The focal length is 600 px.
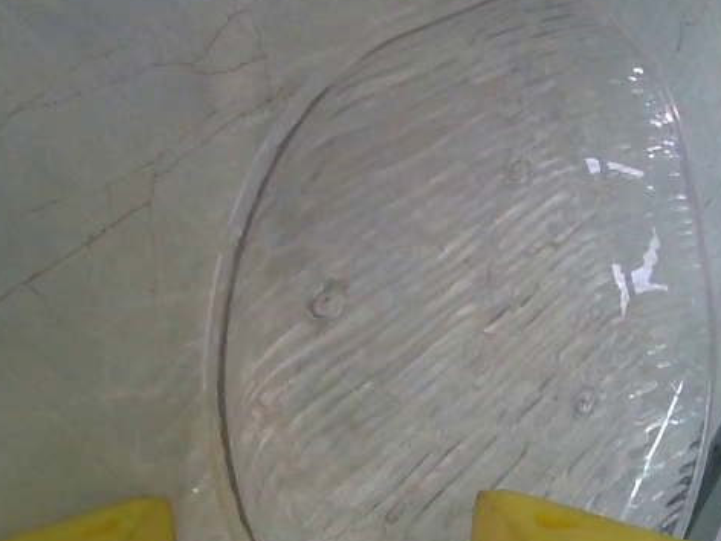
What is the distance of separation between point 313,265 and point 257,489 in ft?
0.133

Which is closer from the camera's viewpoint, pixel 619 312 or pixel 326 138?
pixel 326 138

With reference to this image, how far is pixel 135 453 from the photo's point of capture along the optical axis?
0.087 m

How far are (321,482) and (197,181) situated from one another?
5.9cm

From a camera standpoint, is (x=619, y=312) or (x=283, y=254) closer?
(x=283, y=254)

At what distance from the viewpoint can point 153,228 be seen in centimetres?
8.9

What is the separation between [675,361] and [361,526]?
140 millimetres

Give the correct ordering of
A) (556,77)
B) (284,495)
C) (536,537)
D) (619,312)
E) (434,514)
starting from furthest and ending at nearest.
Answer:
(619,312) → (556,77) → (434,514) → (284,495) → (536,537)

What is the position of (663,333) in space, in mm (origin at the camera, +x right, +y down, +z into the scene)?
(98, 21, 200)

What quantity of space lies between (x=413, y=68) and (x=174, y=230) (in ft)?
0.205

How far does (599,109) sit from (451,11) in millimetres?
62

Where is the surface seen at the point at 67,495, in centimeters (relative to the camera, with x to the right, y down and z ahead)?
(-4.2, 3.2, 8.1)

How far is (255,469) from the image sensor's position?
0.101 meters

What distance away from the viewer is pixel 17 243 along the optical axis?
0.252 ft

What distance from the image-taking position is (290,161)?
0.106m

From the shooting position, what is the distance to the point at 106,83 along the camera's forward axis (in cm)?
8.5

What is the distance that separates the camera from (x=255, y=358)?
0.101 m

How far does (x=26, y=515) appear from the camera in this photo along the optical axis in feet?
0.253

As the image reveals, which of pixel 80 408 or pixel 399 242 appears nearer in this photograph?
pixel 80 408

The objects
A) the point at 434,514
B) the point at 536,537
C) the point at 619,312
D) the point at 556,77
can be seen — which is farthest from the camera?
the point at 619,312

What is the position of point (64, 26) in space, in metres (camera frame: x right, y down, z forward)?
(-0.041, -0.034, 0.081)

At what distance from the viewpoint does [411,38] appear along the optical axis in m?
0.125
